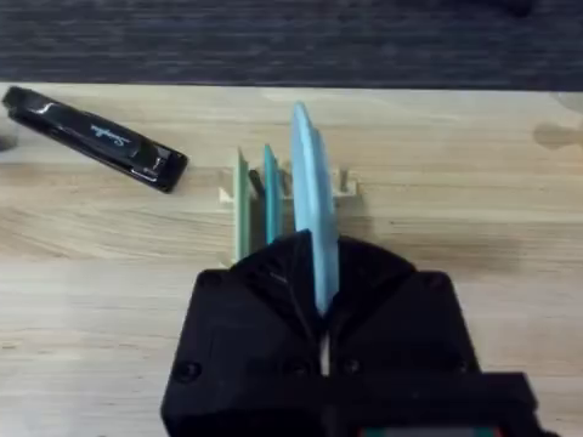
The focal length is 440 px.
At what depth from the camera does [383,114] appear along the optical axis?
43.5cm

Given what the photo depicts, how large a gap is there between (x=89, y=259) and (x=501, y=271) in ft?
1.243

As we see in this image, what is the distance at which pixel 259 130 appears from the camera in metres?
0.442

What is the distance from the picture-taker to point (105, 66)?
4.796 ft

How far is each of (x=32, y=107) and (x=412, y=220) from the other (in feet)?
1.185

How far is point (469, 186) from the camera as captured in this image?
0.413 meters

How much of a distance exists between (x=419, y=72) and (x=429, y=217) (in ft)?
3.566

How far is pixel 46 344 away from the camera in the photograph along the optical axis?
0.410m

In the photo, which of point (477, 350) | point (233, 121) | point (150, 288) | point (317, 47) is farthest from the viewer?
point (317, 47)

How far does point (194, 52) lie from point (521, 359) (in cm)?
135.4

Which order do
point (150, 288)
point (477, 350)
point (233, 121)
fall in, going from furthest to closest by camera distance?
1. point (233, 121)
2. point (150, 288)
3. point (477, 350)

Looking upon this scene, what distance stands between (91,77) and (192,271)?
1.278 m

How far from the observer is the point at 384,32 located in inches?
55.18

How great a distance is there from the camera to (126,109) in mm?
458

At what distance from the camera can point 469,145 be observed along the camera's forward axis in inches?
16.59

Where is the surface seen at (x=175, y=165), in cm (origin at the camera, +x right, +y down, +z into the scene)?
(-10.9, -5.0, 42.8)

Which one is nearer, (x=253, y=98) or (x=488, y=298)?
(x=488, y=298)

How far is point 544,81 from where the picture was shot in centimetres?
131.5

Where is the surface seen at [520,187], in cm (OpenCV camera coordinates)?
(21.7, -2.9, 40.8)

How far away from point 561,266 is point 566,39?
4.236 feet

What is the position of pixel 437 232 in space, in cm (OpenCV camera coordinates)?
(13.6, 1.3, 40.6)

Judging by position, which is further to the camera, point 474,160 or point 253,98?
point 253,98

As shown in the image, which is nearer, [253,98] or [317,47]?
[253,98]
